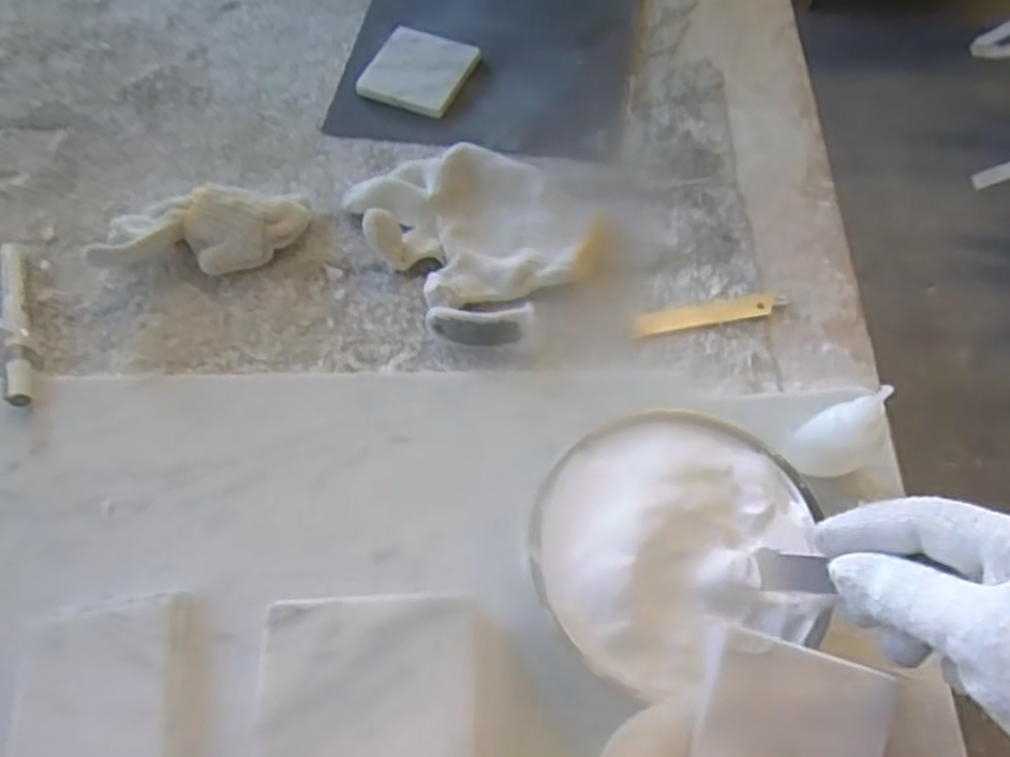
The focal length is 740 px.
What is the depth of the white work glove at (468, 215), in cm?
51.4
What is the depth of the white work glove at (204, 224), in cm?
51.4
